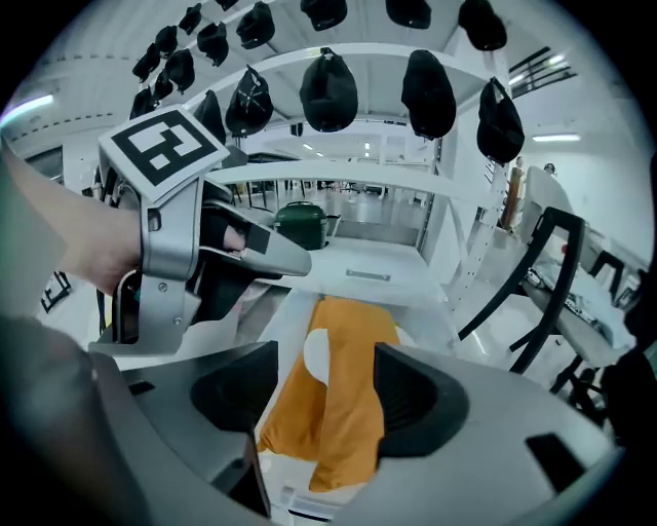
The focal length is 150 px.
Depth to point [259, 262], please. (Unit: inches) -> roughly 4.5 in
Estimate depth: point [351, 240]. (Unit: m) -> roughly 1.056 m
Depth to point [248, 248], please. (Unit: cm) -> roughly 10.8 cm
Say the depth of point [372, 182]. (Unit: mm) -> roughly 415 mm
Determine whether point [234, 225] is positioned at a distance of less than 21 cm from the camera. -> yes
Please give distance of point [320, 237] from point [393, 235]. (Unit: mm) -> roughly 545 mm
